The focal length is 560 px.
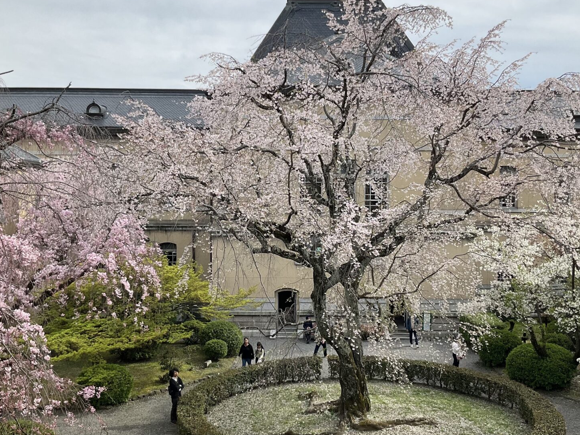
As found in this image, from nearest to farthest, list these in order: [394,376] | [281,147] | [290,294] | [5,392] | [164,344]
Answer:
[5,392] → [281,147] → [394,376] → [164,344] → [290,294]

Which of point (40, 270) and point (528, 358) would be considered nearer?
point (40, 270)

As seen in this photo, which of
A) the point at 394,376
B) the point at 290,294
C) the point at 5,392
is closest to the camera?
the point at 5,392

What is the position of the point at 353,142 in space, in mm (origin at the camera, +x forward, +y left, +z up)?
(14015, -1569, 1846)

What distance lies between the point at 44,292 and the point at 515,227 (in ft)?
37.0

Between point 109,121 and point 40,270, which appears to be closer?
point 40,270

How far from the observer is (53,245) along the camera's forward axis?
14.3 m

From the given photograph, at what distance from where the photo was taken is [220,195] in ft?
38.9

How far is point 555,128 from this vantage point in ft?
41.2

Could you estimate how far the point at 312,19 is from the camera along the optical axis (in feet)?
84.6

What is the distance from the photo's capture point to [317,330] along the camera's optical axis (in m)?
15.5

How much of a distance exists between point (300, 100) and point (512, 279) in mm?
9832

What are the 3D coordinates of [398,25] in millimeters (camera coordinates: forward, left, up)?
(12290, -2362, 4143)

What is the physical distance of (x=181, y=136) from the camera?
48.8 ft

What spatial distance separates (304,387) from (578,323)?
27.5 feet

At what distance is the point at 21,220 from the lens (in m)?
14.8

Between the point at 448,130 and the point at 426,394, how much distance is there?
782 cm

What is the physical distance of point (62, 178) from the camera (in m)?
8.86

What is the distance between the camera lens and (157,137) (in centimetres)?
1373

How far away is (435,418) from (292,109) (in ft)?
27.0

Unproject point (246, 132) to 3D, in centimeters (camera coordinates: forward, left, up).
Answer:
(1253, 95, 188)

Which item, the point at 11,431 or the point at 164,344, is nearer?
the point at 11,431

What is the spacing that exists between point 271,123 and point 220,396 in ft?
24.7
